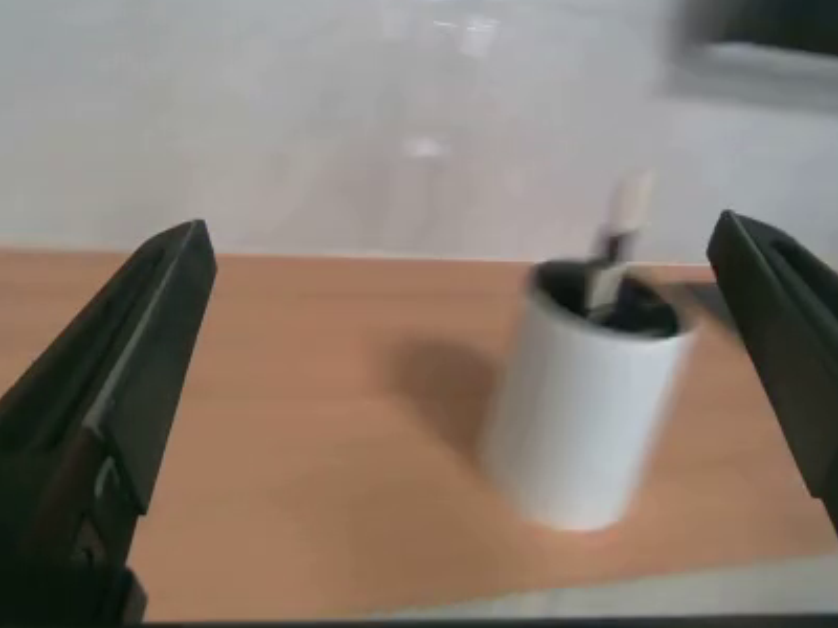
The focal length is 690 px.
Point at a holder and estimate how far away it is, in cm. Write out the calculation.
Pixel: (585, 409)
Edges: (502, 374), (661, 422)
Size in the image = sqrt((661 - 502)^2 + (422 - 374)^2) = 166 px
Actual size ≈ 13.6 cm
Distance = focal length * actual size / size in the image = 690 * 13.6 / 166 = 56.5 cm
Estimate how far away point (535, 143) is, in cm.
105.5
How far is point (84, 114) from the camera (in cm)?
87.4
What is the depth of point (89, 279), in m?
0.829
